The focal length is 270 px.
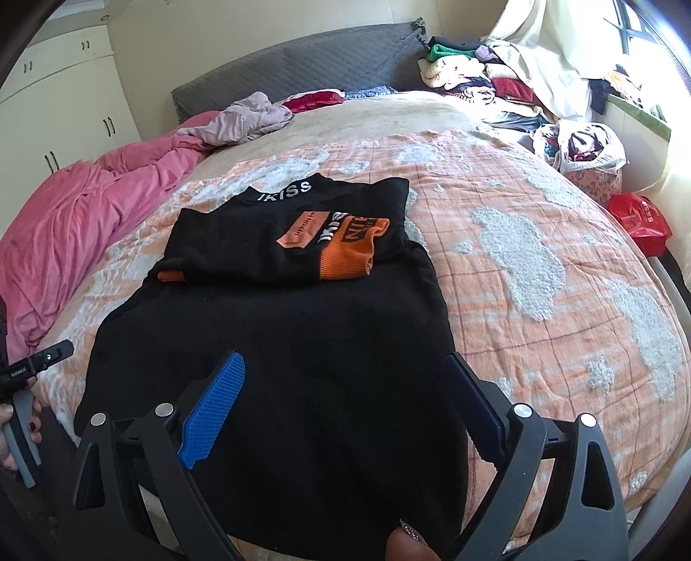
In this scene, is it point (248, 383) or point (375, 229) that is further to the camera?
point (375, 229)

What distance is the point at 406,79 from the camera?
1484mm

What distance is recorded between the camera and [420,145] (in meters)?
0.504

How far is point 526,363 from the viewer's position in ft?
0.504

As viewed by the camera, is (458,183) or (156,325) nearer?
(156,325)

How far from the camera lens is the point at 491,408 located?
0.070 m

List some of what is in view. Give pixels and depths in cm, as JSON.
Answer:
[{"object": "grey headboard", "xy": [311, 65], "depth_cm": 147.4}]

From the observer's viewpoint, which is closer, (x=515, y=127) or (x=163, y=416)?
(x=163, y=416)

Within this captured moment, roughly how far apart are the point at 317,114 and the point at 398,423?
56.59 inches

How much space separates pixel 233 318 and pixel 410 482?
0.194 metres

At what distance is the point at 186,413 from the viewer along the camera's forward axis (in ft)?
0.220

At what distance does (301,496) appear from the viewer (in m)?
0.127

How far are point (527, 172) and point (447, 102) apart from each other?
0.958m

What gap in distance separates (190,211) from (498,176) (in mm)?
527

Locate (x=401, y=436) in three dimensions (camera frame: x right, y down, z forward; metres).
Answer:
(0.035, 0.094, 0.140)

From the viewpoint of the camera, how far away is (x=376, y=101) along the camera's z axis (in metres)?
1.199

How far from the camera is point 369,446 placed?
142mm

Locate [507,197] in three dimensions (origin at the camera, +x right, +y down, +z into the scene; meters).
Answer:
(0.228, -0.119, 0.305)
